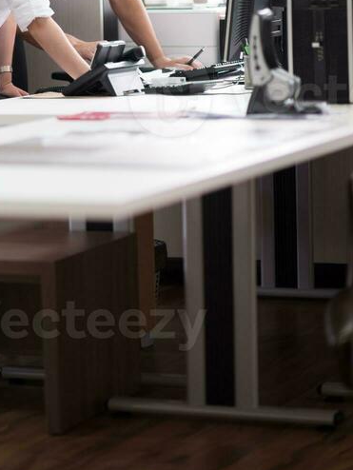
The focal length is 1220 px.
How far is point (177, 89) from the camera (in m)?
3.486
